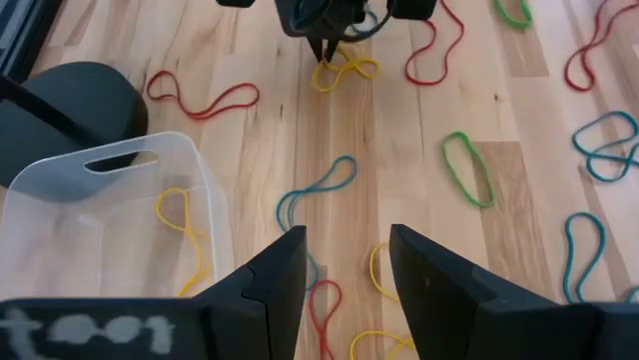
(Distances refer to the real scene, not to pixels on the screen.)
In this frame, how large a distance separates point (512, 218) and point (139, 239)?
0.33 meters

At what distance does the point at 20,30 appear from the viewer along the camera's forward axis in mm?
387

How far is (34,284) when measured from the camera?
0.28 m

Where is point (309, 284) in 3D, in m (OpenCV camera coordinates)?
(-0.010, 0.083, 0.265)

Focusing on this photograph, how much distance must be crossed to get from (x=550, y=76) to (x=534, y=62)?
2.2cm

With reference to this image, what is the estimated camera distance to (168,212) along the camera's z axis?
0.980ft

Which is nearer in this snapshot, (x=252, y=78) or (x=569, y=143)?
(x=569, y=143)

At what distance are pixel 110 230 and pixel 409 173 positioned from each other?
0.28 meters

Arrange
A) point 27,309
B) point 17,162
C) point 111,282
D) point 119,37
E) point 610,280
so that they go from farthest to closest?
point 119,37
point 17,162
point 111,282
point 610,280
point 27,309

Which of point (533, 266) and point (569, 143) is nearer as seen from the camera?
point (533, 266)

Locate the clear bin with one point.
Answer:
(110, 209)

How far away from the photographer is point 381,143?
30.8cm

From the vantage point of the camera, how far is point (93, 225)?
11.82 inches

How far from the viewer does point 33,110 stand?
0.947ft

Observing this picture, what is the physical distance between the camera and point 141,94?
1.162 feet

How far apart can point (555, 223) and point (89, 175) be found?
40.5cm

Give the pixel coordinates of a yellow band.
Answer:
(179,216)

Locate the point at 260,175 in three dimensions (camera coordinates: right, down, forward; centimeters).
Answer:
(-5.8, -0.7, 30.6)

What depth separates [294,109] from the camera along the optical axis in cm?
33.1
